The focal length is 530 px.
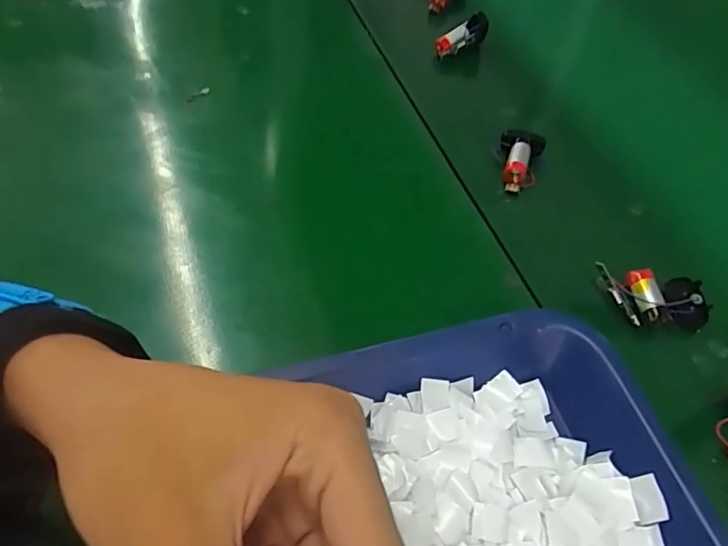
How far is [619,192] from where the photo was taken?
95.5 cm

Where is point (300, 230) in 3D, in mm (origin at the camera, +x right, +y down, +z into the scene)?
(-105, -70, 885)

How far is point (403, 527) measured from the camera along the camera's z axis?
0.774 feet

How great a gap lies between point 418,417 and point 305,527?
0.12m

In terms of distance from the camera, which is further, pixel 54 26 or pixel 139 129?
pixel 54 26

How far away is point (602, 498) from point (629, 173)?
0.82 meters

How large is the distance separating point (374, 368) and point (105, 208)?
0.22 metres

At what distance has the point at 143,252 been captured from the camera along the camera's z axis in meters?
0.34

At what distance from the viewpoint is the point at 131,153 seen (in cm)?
38.7

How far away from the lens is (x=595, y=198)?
968 millimetres

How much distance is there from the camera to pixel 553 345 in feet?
0.94

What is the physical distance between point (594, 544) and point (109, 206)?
34.8 cm

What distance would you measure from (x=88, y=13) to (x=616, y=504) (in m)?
0.56

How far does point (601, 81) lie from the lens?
2.856 ft

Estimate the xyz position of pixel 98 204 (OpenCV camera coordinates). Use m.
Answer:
(-0.182, -0.047, 0.365)

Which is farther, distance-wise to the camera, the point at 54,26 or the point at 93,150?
the point at 54,26

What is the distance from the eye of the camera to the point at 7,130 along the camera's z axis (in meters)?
0.40

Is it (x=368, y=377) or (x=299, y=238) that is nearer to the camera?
(x=368, y=377)

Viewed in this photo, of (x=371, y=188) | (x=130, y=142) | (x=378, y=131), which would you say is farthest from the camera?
(x=371, y=188)

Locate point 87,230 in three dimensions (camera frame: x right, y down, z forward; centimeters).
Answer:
(-18.4, -2.8, 35.4)

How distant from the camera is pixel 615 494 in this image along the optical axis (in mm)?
253

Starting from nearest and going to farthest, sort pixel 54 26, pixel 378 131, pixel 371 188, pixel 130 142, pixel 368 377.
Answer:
pixel 368 377
pixel 130 142
pixel 54 26
pixel 378 131
pixel 371 188

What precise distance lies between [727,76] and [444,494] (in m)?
0.87
